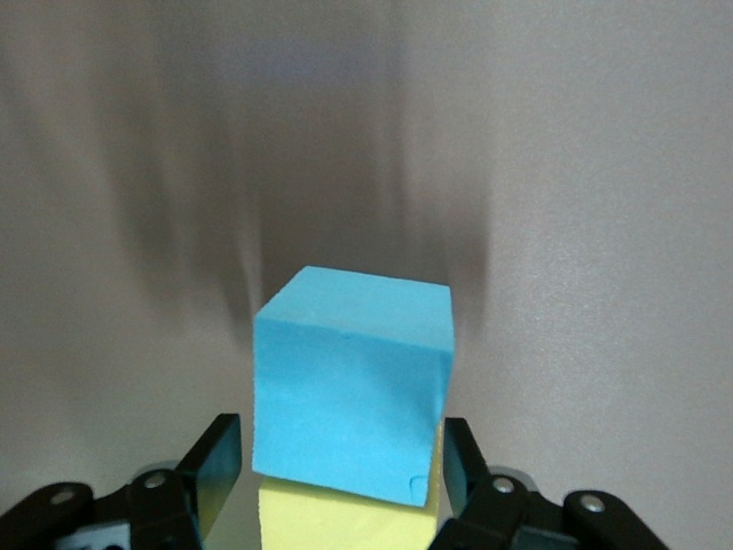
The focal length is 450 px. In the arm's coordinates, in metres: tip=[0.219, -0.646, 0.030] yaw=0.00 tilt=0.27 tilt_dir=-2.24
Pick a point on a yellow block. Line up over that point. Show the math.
Yellow block: at (304, 516)
Going straight down, the gripper lands at: (342, 447)
Offset right in the picture ~ -0.008 m
Offset up in the picture ~ -0.010 m
Picture right, in the arm's axes = (cos(yaw), sin(yaw)) = (cos(0.00), sin(0.00)) = (1.000, 0.000)
Picture up, in the arm's axes = (-sin(yaw), cos(yaw)) = (0.000, 1.000)
Move = offset right * picture right + offset up * picture up = -0.008 * (1.000, 0.000) + (-0.010) * (0.000, 1.000) = (-0.008, -0.010) m
New position = tip + move = (0.219, -0.646) + (-0.008, -0.010) = (0.211, -0.656) m
Length of the move = sqrt((-0.008)**2 + (-0.010)**2) = 0.013 m
Already lined up (within 0.02 m)? 0.013 < 0.02, so yes
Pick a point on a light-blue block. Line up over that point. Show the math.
Light-blue block: at (355, 346)
Going straight down, the gripper lands at: (342, 447)
Offset right in the picture ~ 0.011 m
Offset up in the picture ~ 0.052 m
Picture right, in the arm's axes = (cos(yaw), sin(yaw)) = (cos(0.00), sin(0.00)) = (1.000, 0.000)
Picture up, in the arm's axes = (-sin(yaw), cos(yaw)) = (0.000, 1.000)
Move = offset right * picture right + offset up * picture up = 0.011 * (1.000, 0.000) + 0.052 * (0.000, 1.000) = (0.011, 0.052) m
New position = tip + move = (0.219, -0.646) + (0.011, 0.052) = (0.230, -0.594) m
Length of the move = sqrt(0.011**2 + 0.052**2) = 0.053 m
Already lined up (within 0.02 m)? 0.053 >= 0.02, so no
